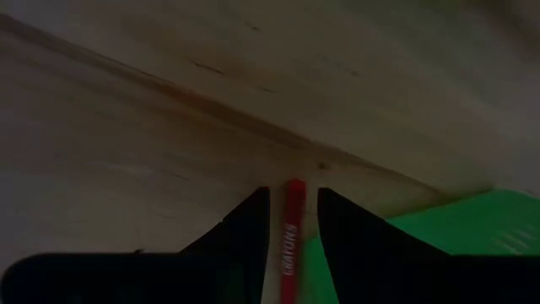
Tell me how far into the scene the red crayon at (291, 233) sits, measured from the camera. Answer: About 12.8 cm from the camera.
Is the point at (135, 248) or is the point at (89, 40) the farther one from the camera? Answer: The point at (135, 248) is farther.
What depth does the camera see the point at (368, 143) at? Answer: Depth: 12.2 cm.
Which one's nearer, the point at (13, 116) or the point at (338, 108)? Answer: The point at (13, 116) is closest.
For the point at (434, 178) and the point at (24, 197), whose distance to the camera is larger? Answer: It would be the point at (434, 178).
